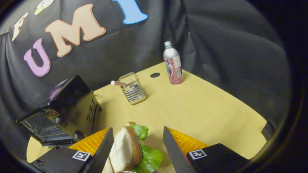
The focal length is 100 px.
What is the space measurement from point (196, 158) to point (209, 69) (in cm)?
83.6

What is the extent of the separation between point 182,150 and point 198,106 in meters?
0.27

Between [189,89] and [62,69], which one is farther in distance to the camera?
[62,69]

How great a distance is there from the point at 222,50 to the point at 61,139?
1.01 metres

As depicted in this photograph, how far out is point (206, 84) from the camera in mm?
407

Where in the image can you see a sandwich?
[126,154]

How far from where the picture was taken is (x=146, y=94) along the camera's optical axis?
446 millimetres

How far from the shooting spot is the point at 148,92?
460 millimetres

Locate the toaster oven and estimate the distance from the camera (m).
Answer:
(67, 112), 0.197 m

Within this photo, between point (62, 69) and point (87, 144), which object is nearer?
point (87, 144)

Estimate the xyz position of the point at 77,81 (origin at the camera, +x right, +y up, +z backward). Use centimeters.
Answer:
(-28.3, 2.2, -31.7)

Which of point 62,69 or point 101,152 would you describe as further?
point 62,69

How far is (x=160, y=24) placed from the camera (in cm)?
61.6

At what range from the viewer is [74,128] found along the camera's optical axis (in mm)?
203

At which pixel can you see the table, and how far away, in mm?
(204, 109), 305 mm

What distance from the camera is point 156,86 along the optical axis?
1.602 feet

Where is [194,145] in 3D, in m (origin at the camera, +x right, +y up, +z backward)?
(0.045, -0.070, -0.087)

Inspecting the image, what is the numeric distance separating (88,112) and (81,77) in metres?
0.48

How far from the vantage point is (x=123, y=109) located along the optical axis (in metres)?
0.39

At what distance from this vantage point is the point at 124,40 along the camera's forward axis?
62.5 cm
